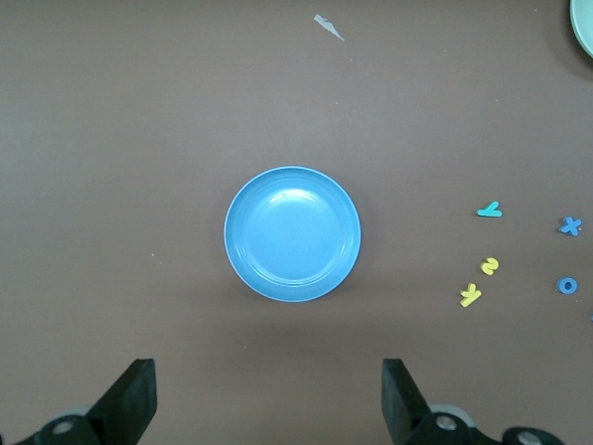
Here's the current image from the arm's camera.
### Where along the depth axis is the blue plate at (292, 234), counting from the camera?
573 mm.

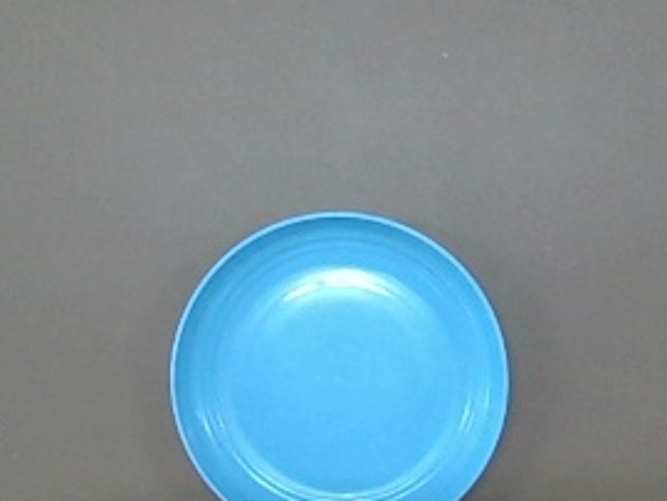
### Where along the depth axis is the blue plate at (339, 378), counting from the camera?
570 mm.

